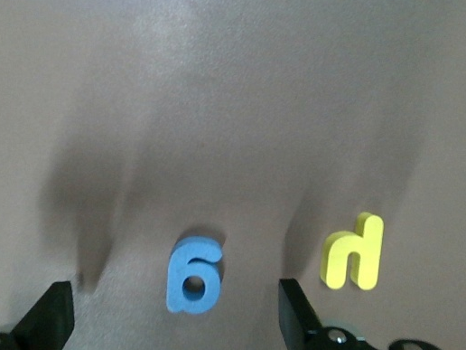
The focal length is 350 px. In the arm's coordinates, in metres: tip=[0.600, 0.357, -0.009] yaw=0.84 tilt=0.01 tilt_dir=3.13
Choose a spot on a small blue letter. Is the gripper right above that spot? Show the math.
Small blue letter: pixel (194, 256)
Where the gripper would land: (176, 285)
Gap right in the picture ≈ 0.009 m
Gap up in the picture ≈ 0.019 m
Picture right, in the arm's axes = (cos(yaw), sin(yaw)) = (cos(0.84), sin(0.84)) = (0.667, 0.745)
Picture up, in the arm's axes = (-sin(yaw), cos(yaw)) = (-0.745, 0.667)
Move = gap right × picture right + gap up × picture up = 0.009 × (0.667, 0.745) + 0.019 × (-0.745, 0.667) = (-0.008, 0.019) m
Goal = tip + move = (0.600, 0.357) + (-0.008, 0.019) = (0.592, 0.376) m
Distance to move = √((-0.008)² + 0.019²) = 0.021 m
Lined up (within 0.02 m)? 0.021 ≥ 0.02, so no
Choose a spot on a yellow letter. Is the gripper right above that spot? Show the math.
Yellow letter: pixel (365, 242)
Where the gripper would land: (176, 285)
Gap right in the picture ≈ 0.083 m
Gap up in the picture ≈ 0.022 m
Picture right, in the arm's axes = (cos(yaw), sin(yaw)) = (cos(0.84), sin(0.84)) = (0.667, 0.745)
Picture up, in the arm's axes = (-sin(yaw), cos(yaw)) = (-0.745, 0.667)
Move = gap right × picture right + gap up × picture up = 0.083 × (0.667, 0.745) + 0.022 × (-0.745, 0.667) = (0.039, 0.077) m
Goal = tip + move = (0.600, 0.357) + (0.039, 0.077) = (0.639, 0.434) m
Distance to move = √(0.039² + 0.077²) = 0.086 m
Lined up (within 0.02 m)? 0.086 ≥ 0.02, so no
